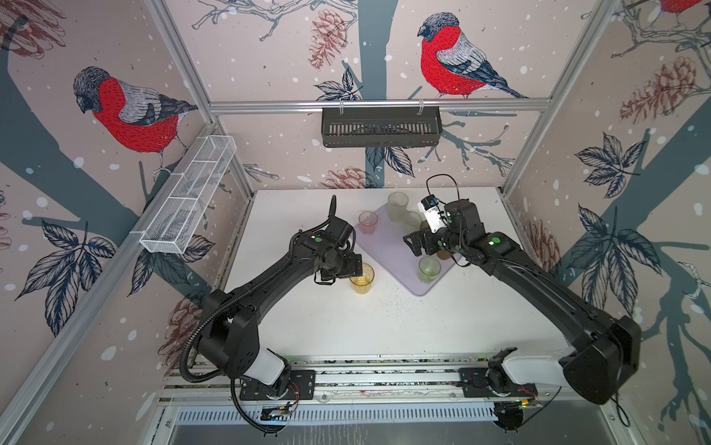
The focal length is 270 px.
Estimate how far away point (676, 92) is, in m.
0.559
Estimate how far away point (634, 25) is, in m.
0.659
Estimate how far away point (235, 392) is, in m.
0.711
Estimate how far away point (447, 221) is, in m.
0.619
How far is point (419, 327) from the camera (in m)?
0.850
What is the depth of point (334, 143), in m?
0.925
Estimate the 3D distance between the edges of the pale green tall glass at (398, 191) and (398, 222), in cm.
12.8
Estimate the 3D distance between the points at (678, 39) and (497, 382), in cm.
84.3
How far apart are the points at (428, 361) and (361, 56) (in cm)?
96.4
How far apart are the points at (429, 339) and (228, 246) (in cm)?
84.3
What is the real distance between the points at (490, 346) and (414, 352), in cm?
23.0
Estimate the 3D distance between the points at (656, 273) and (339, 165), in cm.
101.2
